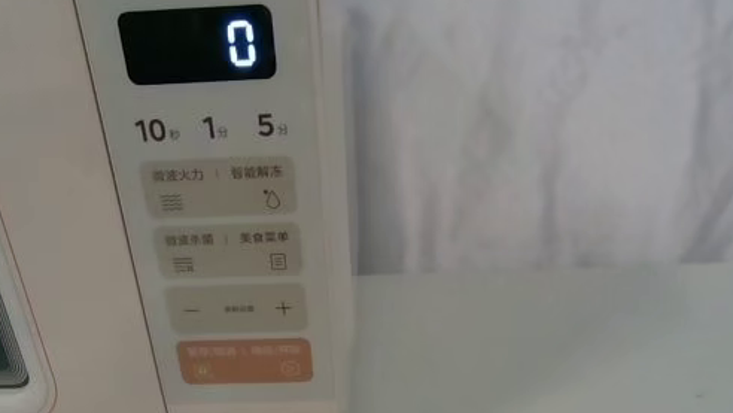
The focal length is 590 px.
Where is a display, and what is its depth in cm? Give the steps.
Location: (179, 45)
Endpoints: (122, 49), (272, 41)
Span in the image = sqrt((272 - 122)^2 + (49 - 41)^2) = 150 px
Physical span ≈ 5.2 cm
Depth = focal length * physical span / span in the image = 590 * 5.2 / 150 = 20.5 cm
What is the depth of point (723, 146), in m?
0.555
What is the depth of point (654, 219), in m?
0.589
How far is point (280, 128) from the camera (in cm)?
21.2
